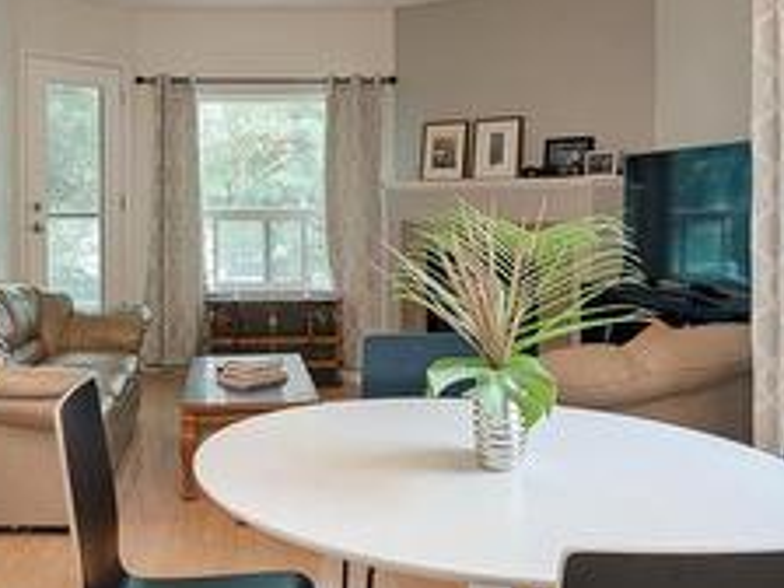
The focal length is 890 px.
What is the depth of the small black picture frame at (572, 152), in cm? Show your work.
Edges: (543, 145), (596, 145)
Real size ≈ 34.1 cm
Apparent size = 596 - 543 = 53 px
Depth = focal length · real size / apparent size = 890 · 34.1 / 53 = 572.6 cm
